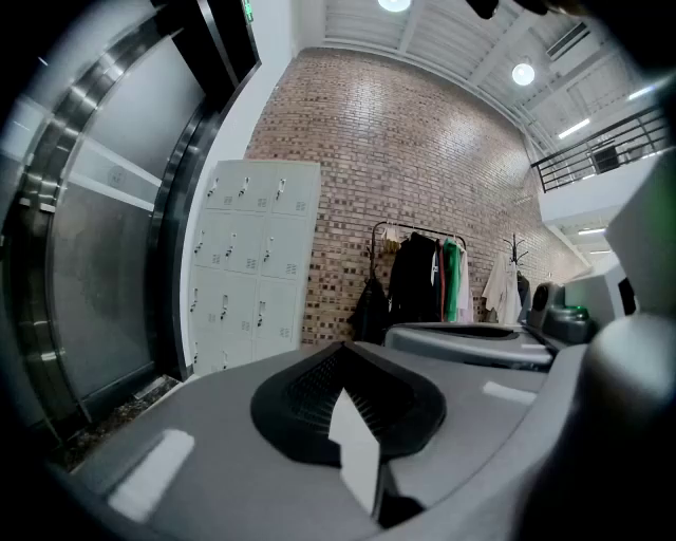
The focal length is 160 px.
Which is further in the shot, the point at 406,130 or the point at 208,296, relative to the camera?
the point at 406,130

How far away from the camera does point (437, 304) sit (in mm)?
1089

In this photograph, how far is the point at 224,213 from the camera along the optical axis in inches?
39.62

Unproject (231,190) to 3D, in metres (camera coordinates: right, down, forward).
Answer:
(-0.821, -0.595, 1.014)

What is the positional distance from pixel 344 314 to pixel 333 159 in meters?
1.63

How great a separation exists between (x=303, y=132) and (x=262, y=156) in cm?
55.7

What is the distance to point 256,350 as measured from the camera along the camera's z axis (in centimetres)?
100.4

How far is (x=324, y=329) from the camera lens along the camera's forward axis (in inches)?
57.96

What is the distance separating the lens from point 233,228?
3.323 feet

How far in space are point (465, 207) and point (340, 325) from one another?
212.5 centimetres

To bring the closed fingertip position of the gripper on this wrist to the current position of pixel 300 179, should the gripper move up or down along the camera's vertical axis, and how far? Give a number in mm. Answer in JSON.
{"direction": "up", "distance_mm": 713}

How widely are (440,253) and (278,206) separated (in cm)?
128.9

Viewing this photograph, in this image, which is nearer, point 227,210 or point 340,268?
point 227,210

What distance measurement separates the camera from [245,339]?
1.00 m

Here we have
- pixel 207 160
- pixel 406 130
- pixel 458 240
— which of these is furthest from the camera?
pixel 406 130

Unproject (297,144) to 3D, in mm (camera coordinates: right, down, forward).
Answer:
(-466, -1388, 1484)

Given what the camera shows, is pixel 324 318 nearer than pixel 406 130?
Yes

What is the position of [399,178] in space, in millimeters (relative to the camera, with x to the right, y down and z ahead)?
(683, -1019, 1591)

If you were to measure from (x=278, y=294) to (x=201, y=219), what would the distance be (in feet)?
2.85

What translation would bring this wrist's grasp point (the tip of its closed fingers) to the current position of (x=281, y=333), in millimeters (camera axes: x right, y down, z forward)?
(-409, 401, 918)

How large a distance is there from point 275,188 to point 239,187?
29.6 centimetres

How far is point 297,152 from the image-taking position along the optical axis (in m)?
1.48

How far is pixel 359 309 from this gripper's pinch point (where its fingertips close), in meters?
1.25

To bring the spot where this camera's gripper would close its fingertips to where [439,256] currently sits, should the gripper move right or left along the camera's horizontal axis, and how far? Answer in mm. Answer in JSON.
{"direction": "right", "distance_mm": 790}

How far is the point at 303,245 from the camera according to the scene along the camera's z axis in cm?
106.0

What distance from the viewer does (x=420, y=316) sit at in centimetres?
117.3

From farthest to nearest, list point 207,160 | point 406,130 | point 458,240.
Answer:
point 406,130 → point 458,240 → point 207,160
